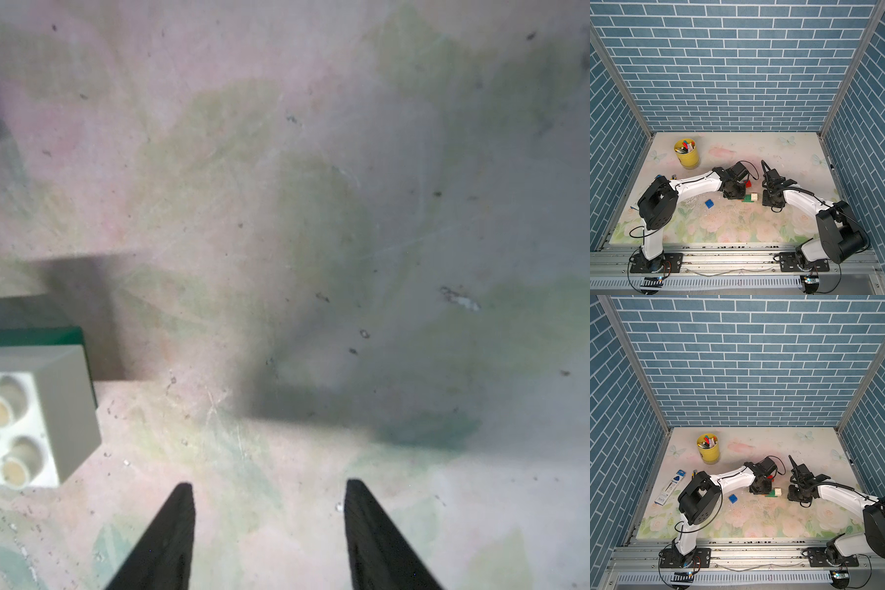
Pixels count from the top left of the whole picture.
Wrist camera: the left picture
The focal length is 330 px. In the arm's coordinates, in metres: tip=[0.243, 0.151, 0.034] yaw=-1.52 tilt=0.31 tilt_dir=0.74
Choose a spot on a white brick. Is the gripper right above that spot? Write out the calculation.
White brick: pixel (14, 414)
Where the gripper would land: (275, 440)
Gap right in the image ≈ -0.059 m
Gap up in the image ≈ 0.027 m
Image right, in the arm's axes = (cos(yaw), sin(yaw)) = (cos(-1.52), sin(-1.52)) = (0.051, -0.999)
Image up, in the arm's axes = (-sin(yaw), cos(yaw)) = (0.999, 0.051)
Move = gap right × image right + gap up × image up = -0.059 × (0.051, -0.999) + 0.027 × (0.999, 0.051) = (0.024, 0.060) m
New position = tip + move = (0.243, 0.151) + (0.024, 0.060) = (0.267, 0.211) m
Distance to move = √(0.024² + 0.060²) = 0.065 m
Lined up (within 0.02 m)? 0.065 ≥ 0.02, so no
